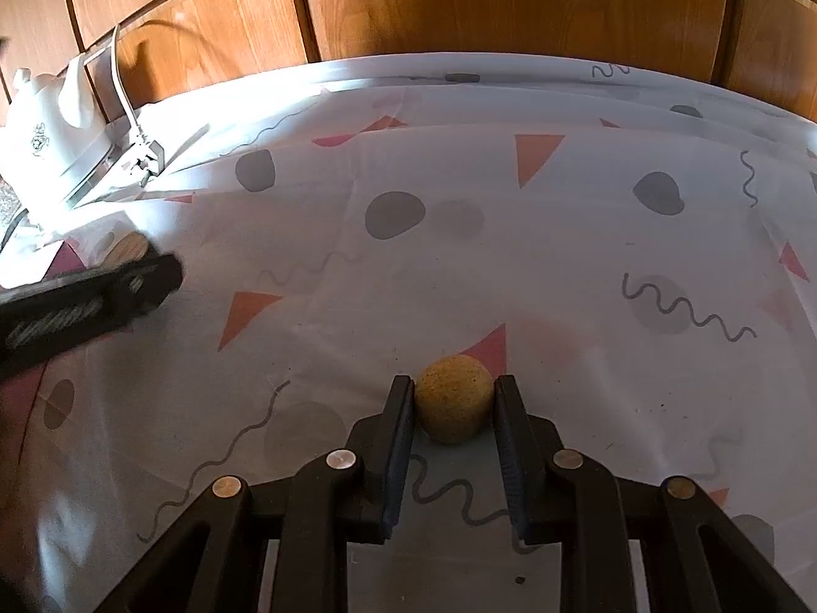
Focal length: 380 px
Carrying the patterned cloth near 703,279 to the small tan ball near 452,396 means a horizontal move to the left in the frame.
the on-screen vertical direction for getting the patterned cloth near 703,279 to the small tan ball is down
